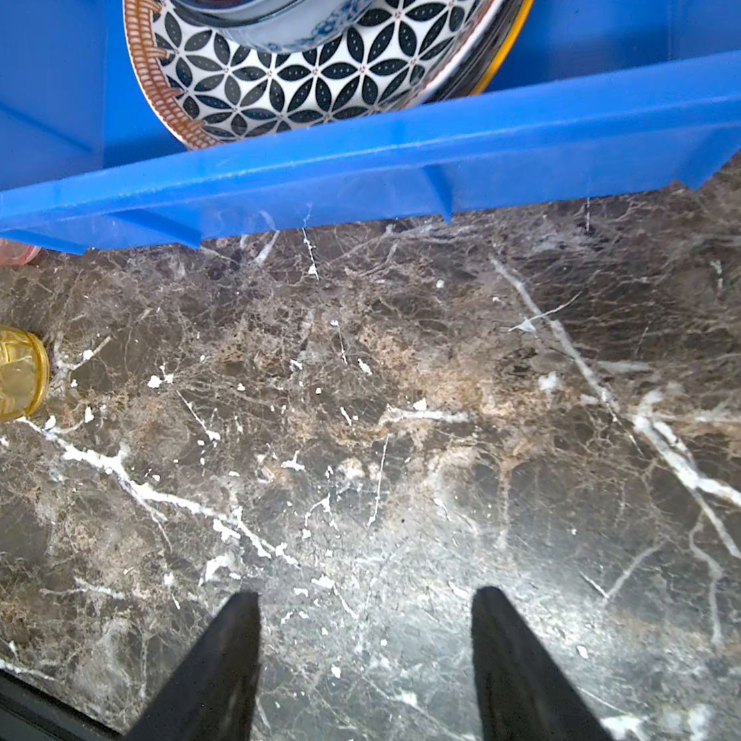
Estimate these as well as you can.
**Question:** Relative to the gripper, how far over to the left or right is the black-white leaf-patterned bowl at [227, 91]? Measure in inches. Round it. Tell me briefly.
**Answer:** Roughly 3 inches left.

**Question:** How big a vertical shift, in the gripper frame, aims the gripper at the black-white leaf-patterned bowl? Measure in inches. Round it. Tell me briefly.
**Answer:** You need 4 inches up.

